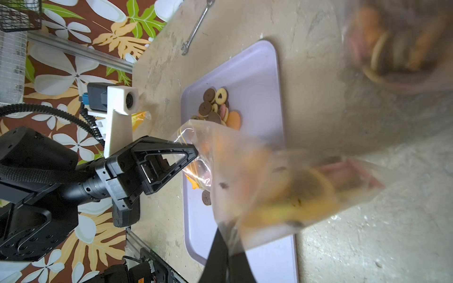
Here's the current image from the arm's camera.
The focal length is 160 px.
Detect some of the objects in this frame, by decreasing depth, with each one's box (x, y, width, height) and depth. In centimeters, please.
metal wrench: [181, 0, 34, 56], 43.2 cm
brown round cookie: [202, 190, 9, 16], 34.0 cm
brown round cookie: [203, 88, 13, 15], 33.6 cm
brown round cookie: [199, 101, 13, 16], 32.7 cm
brown round cookie: [207, 111, 15, 13], 30.1 cm
orange cookie: [226, 111, 15, 19], 29.0 cm
light purple tray: [181, 40, 117, 243], 27.9 cm

